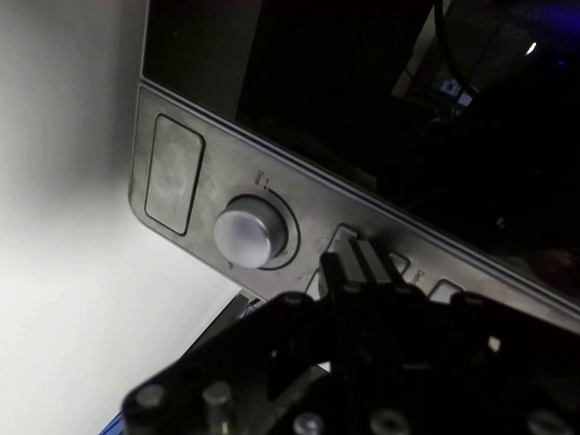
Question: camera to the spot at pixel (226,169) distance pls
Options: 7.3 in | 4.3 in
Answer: 7.3 in

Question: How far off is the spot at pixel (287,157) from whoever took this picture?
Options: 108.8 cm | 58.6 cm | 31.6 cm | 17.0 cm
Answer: 17.0 cm

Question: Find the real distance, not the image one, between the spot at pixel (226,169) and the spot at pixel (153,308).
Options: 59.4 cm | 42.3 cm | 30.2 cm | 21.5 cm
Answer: 21.5 cm

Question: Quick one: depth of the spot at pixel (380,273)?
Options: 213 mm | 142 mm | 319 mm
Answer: 142 mm

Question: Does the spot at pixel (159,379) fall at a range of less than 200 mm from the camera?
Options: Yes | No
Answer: Yes

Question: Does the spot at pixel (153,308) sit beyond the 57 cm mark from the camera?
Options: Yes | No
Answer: No

